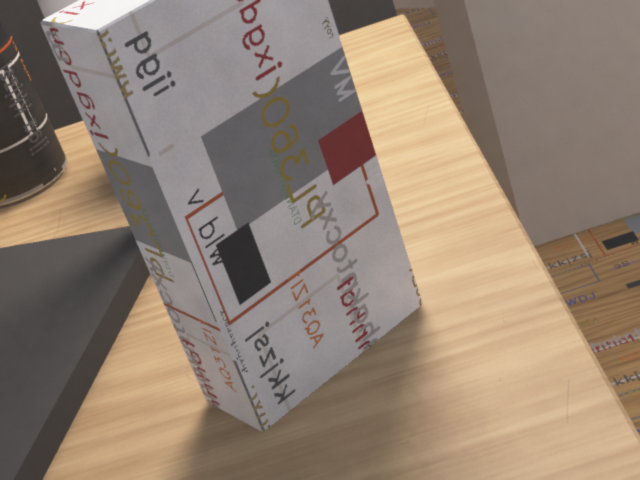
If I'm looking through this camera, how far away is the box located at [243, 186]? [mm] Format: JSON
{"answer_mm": 468}

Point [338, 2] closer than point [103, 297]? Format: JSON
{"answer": false}

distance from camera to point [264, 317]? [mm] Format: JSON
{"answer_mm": 488}

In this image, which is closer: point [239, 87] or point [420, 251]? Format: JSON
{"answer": "point [239, 87]"}

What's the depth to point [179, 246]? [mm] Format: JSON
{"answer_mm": 461}

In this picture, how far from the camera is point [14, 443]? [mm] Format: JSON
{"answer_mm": 519}

